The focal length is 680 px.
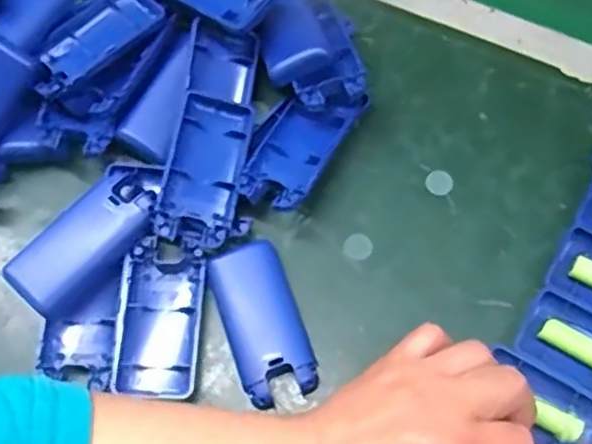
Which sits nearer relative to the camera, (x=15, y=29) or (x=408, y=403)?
(x=408, y=403)

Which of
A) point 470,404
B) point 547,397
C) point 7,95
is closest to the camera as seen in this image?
point 470,404

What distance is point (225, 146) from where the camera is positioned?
42.8 centimetres

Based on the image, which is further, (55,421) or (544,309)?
(544,309)

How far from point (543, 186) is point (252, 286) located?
0.197m

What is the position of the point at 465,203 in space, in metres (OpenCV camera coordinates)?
(0.109, -0.012, 0.428)

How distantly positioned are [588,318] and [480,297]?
6.3cm

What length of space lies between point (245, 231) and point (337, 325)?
0.081 m

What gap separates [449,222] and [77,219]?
0.748 ft

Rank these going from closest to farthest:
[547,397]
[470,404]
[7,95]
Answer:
[470,404], [547,397], [7,95]

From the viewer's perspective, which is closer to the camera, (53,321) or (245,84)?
(53,321)

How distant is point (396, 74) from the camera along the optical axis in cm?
46.2

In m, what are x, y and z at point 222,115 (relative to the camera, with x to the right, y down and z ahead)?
(-0.046, -0.067, 0.431)

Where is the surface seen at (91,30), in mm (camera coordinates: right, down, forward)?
(-135, -127, 457)

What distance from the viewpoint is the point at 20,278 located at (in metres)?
0.404

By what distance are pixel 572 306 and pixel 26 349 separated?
0.325 m

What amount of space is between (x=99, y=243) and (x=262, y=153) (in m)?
0.112

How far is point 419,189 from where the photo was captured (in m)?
0.433

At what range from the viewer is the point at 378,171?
439mm

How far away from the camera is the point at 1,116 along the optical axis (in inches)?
16.83

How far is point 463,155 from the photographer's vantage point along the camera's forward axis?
17.30 inches

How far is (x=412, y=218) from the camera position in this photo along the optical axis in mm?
427

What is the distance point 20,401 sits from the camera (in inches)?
12.66
